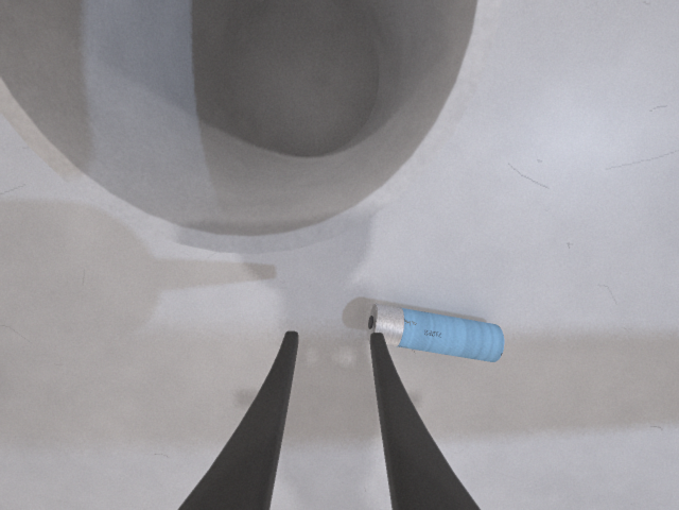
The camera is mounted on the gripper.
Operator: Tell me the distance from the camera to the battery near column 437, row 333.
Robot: 17.4 centimeters
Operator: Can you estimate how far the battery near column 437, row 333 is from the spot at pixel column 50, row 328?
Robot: 22.1 centimeters
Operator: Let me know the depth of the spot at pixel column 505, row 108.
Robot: 15.1 centimeters
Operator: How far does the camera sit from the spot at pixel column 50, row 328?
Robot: 19.6 centimeters
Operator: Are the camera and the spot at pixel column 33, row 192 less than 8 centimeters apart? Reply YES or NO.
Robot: NO
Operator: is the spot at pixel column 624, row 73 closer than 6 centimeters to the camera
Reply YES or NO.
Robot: NO
